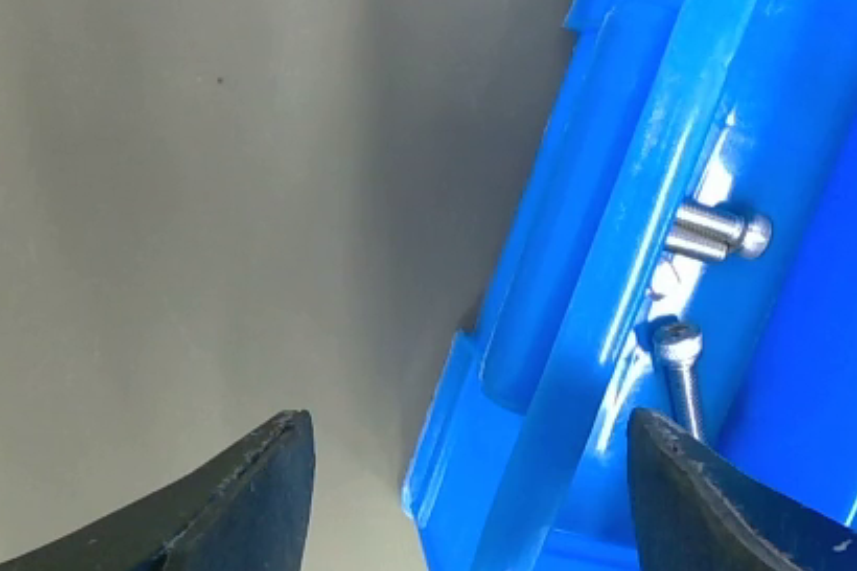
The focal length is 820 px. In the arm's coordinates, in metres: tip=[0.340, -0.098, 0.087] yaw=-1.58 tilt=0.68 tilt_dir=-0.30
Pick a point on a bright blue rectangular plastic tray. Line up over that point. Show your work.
Bright blue rectangular plastic tray: pixel (849, 26)
Spot straight below the gripper: (411, 342)
Gap right in the picture ≈ 0.116 m
Gap up in the picture ≈ 0.079 m
Picture right, in the arm's axes = (cos(yaw), sin(yaw)) = (cos(-1.58), sin(-1.58)) = (-0.009, -1.000)
Picture up, in the arm's axes = (-sin(yaw), cos(yaw)) = (1.000, -0.009)
Move = gap right × picture right + gap up × picture up = 0.116 × (-0.009, -1.000) + 0.079 × (1.000, -0.009) = (0.078, -0.117) m
Goal = tip + move = (0.340, -0.098) + (0.078, -0.117) = (0.418, -0.215) m
Distance to move = √(0.078² + (-0.117)²) = 0.141 m
Lined up already (within 0.02 m)? 0.141 ≥ 0.02, so no
